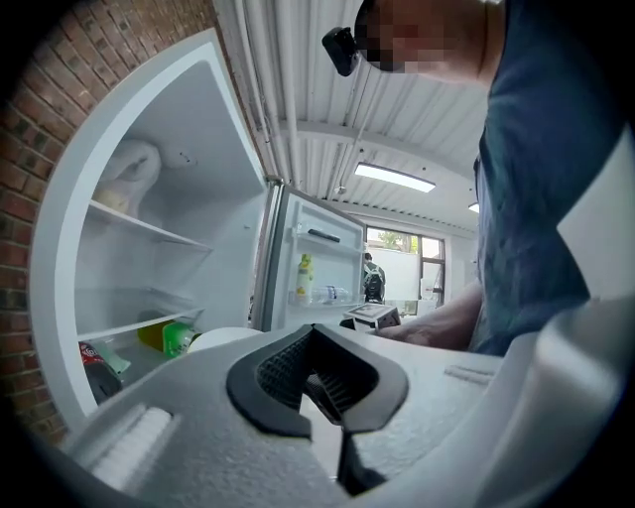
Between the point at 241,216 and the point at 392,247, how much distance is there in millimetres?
3446

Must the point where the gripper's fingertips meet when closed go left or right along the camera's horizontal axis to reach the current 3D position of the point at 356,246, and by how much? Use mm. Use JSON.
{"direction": "right", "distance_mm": 182}

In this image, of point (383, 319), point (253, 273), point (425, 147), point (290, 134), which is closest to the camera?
point (383, 319)

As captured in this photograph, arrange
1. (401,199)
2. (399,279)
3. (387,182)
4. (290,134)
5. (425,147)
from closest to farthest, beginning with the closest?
(290,134) < (425,147) < (387,182) < (401,199) < (399,279)

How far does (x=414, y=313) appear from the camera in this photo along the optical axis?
3.034 metres

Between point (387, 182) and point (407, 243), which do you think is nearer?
point (387, 182)

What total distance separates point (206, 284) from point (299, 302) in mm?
310

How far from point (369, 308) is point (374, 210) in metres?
3.274

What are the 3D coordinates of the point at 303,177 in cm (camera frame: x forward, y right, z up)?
(246.0, -24.0, 134.1)

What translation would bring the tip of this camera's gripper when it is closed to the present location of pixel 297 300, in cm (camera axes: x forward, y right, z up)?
(32.3, -6.7, -8.7)

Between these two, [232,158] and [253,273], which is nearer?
[232,158]

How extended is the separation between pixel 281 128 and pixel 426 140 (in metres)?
1.740

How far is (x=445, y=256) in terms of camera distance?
130.14 inches

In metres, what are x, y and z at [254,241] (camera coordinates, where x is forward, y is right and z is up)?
(0.459, -0.200, 0.037)

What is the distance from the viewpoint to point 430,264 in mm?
3310

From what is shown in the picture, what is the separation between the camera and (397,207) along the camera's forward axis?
3001 mm

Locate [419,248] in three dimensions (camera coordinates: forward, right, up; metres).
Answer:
(3.292, 2.536, 0.117)

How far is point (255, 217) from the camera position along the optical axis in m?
0.469

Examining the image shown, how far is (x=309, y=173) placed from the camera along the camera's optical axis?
7.719 ft

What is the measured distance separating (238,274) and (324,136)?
1.740m

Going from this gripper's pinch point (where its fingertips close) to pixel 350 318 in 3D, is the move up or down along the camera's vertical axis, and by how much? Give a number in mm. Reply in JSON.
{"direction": "down", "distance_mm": 46}

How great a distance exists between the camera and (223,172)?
364 millimetres

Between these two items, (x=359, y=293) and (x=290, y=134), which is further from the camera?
(x=290, y=134)

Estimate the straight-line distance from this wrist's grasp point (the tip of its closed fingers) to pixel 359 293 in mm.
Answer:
608

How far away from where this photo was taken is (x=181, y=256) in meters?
0.422

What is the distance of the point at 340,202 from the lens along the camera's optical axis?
10.135ft

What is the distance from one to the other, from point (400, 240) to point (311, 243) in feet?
11.263
